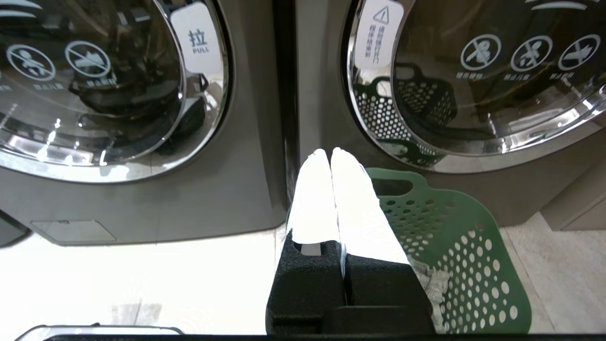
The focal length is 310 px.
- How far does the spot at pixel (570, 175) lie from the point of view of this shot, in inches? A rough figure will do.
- 29 inches
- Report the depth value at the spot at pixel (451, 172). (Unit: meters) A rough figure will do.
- 0.64 meters
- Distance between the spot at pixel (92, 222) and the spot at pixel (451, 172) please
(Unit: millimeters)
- 842 millimeters
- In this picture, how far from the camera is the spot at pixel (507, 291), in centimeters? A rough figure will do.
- 52 centimeters
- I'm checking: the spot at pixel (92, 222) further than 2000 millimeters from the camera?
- no
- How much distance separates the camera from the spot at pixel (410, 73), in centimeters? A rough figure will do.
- 47 centimeters
